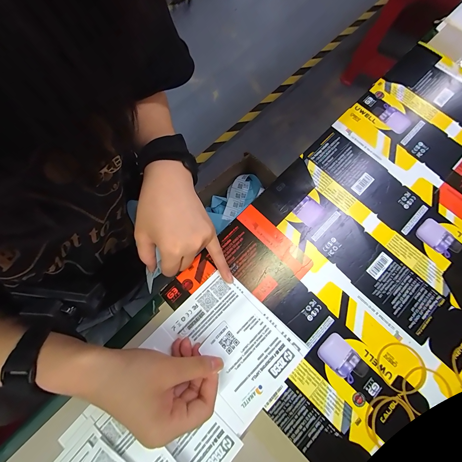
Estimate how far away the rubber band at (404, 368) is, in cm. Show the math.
Edges: (382, 346), (423, 385)
Real size ≈ 5.6 cm
Size in pixels = √((423 - 382)² + (385 - 346)²) = 57 px
Focal length ≈ 250 px
Depth = focal length × real size / size in pixels = 250 × 5.6 / 57 = 24.6 cm
